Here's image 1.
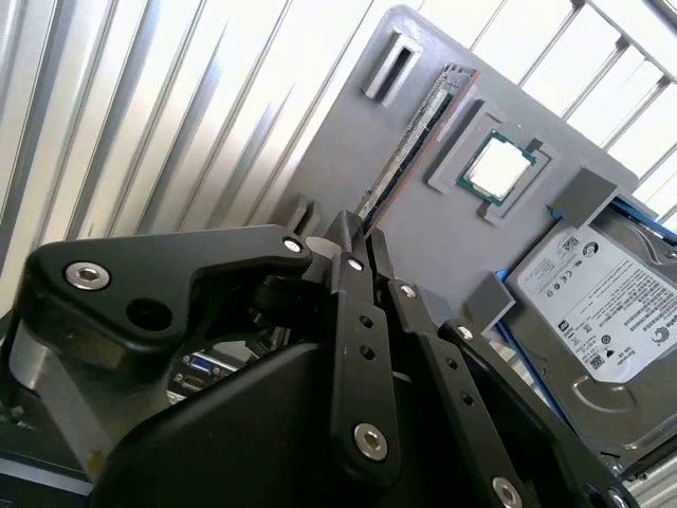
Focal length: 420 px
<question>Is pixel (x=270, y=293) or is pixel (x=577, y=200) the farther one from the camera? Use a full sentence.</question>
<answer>Comparing how far pixel (x=270, y=293) and pixel (x=577, y=200) are from the camera, the farther is pixel (x=577, y=200).</answer>
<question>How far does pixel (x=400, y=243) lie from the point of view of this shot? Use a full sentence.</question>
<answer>Seen from the camera, pixel (x=400, y=243) lies at a depth of 11.6 in.</answer>
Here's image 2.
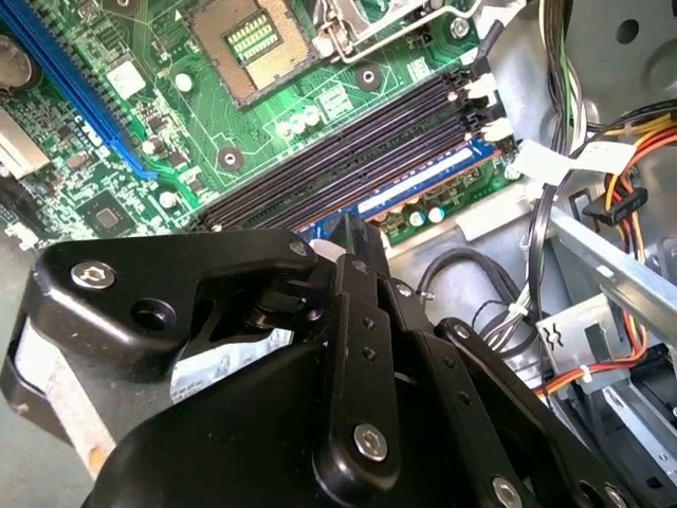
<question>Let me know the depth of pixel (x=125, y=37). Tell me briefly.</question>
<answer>The camera is separated from pixel (x=125, y=37) by 6.9 in.</answer>
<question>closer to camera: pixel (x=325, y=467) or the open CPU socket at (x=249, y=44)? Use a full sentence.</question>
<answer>Of the open CPU socket at (x=249, y=44) and pixel (x=325, y=467), the one nearer the lens is pixel (x=325, y=467).</answer>
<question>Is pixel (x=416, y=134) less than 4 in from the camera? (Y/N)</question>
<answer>N</answer>
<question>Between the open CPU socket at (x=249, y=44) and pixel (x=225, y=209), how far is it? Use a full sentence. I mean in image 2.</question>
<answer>The vector from pixel (x=225, y=209) to the open CPU socket at (x=249, y=44) has a length of 3.0 in.</answer>
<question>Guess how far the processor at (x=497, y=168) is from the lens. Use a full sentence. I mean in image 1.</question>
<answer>From where the picture was taken, the processor at (x=497, y=168) is about 10.2 in away.</answer>
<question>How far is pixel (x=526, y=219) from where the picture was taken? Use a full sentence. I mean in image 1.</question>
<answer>The distance between the camera and pixel (x=526, y=219) comes out to 11.4 in.</answer>
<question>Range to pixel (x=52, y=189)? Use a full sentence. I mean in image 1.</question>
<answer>From where the picture was taken, pixel (x=52, y=189) is about 10.7 in away.</answer>
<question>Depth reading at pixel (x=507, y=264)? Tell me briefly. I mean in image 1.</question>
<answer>Pixel (x=507, y=264) is at a depth of 12.0 in.</answer>
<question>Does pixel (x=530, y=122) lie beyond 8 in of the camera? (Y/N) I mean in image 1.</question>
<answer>Y</answer>
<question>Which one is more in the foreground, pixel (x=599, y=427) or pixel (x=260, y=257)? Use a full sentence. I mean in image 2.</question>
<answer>Comparing pixel (x=599, y=427) and pixel (x=260, y=257), the smaller distance from the camera belongs to pixel (x=260, y=257).</answer>
